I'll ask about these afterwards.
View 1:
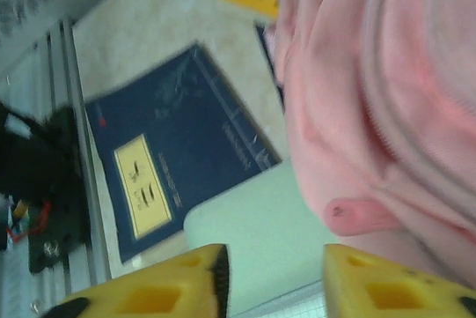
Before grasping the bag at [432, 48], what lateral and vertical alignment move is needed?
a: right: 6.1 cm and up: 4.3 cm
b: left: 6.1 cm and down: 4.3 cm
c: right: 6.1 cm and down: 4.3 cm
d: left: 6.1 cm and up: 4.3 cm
a
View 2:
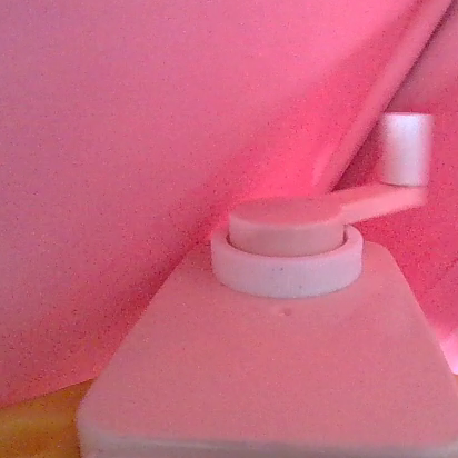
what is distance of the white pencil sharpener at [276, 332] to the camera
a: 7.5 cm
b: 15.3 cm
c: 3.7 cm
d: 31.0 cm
a
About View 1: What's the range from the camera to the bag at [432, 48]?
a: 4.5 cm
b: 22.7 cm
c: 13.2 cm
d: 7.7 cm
c
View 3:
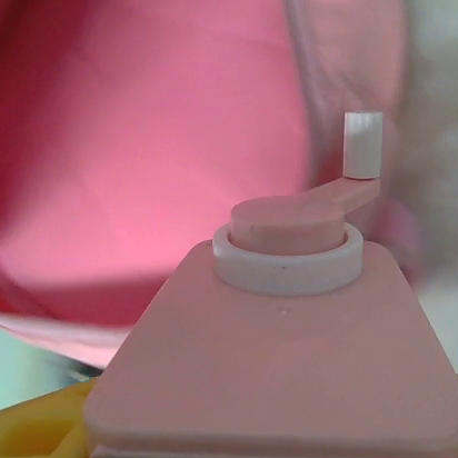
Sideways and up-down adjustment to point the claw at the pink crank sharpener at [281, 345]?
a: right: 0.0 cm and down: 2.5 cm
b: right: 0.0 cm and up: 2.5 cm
b
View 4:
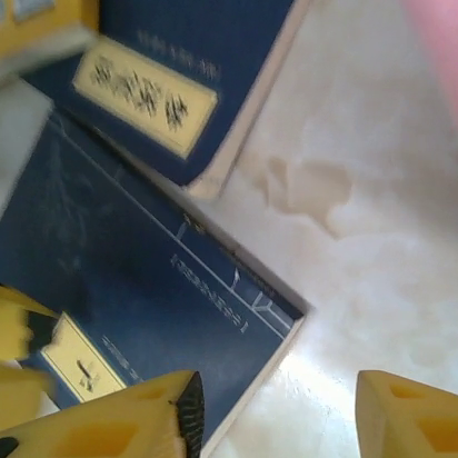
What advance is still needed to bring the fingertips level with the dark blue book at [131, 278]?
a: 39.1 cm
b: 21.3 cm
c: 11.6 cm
c
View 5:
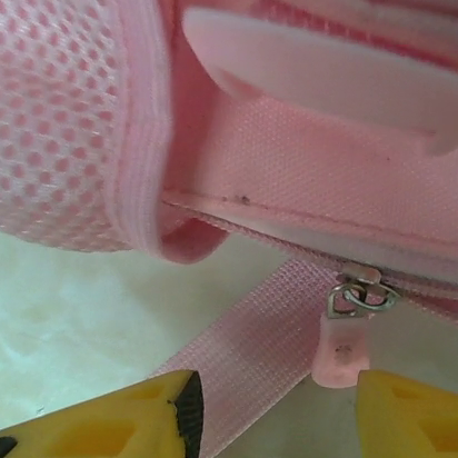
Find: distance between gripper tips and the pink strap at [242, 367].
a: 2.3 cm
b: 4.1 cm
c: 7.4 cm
a
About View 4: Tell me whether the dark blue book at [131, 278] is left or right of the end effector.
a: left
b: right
a
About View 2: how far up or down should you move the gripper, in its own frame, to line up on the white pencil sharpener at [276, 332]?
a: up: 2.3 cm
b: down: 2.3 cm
a
